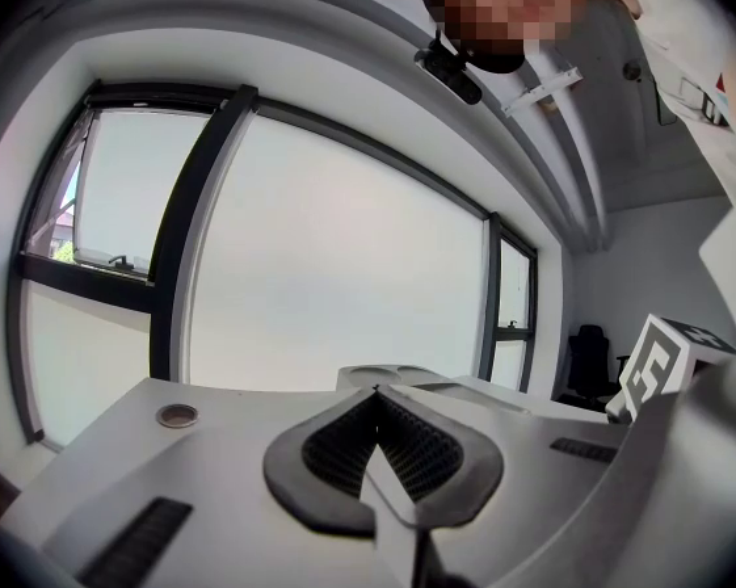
Tell me the distance from the viewpoint to the spot at pixel (390,251). (Unit: centimetres) Number only.
93.9
How far does the camera sit from the spot at pixel (474,185)? (Unit: centimetres) Number only.
104.1
How far into the scene is the spot at pixel (224,244), counting from the camera? (Unit: centimetres) Number only.
61.4
Can you tell how far the spot at pixel (530,284) is from the camera? (Unit: centimetres) Number only.
167.2
the spot at pixel (366,177) vs the spot at pixel (223,176), which is further away
spot at pixel (366,177)
